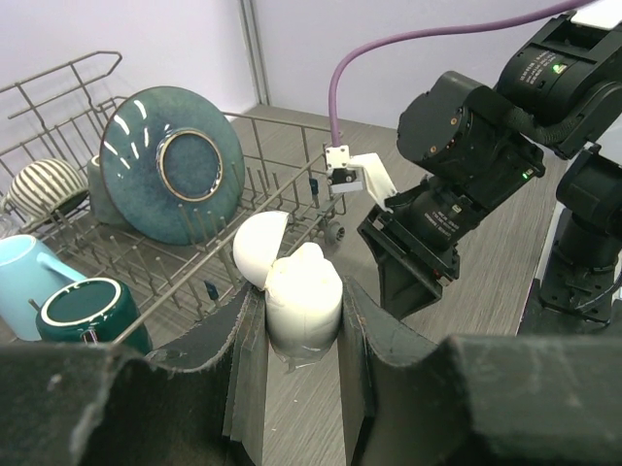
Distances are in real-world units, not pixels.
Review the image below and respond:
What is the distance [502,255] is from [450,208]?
0.244 metres

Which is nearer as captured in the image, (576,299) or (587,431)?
(587,431)

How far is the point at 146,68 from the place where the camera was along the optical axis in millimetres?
741

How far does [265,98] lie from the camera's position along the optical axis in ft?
3.355

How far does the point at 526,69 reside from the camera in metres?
0.285

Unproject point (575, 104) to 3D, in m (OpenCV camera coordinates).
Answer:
(0.182, -0.090, 0.261)

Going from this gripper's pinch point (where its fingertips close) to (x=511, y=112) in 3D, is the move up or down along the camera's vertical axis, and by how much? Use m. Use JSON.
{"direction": "up", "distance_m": 0.105}

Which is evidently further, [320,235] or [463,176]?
[320,235]

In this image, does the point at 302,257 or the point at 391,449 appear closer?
the point at 391,449

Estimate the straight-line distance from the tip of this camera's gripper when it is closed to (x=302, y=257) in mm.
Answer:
29

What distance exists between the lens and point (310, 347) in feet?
0.377

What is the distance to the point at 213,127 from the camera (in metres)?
0.524

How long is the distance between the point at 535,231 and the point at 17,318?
66.5cm

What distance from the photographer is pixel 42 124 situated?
61.5 centimetres

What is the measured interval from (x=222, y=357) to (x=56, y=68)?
0.727 m

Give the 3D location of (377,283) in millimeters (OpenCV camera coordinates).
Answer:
(85, 63, 495)

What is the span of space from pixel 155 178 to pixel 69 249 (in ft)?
0.816

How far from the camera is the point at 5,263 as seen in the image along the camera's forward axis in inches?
15.41

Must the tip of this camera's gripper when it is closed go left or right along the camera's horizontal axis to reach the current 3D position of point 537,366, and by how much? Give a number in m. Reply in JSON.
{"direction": "right", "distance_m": 0.023}

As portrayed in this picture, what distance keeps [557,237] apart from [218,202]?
1.524ft

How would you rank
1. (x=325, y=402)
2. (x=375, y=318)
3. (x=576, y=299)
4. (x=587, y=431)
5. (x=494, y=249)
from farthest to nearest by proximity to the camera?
(x=494, y=249)
(x=576, y=299)
(x=325, y=402)
(x=375, y=318)
(x=587, y=431)

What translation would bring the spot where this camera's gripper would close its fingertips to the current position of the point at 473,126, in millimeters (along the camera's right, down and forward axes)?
(113, -92, 109)

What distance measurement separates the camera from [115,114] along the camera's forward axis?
0.444 meters

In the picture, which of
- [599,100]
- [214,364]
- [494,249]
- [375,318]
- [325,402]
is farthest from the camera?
[494,249]

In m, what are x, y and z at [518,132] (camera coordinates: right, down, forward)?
(0.154, -0.077, 0.283)

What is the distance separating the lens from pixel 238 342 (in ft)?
0.269

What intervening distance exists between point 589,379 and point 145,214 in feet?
1.608
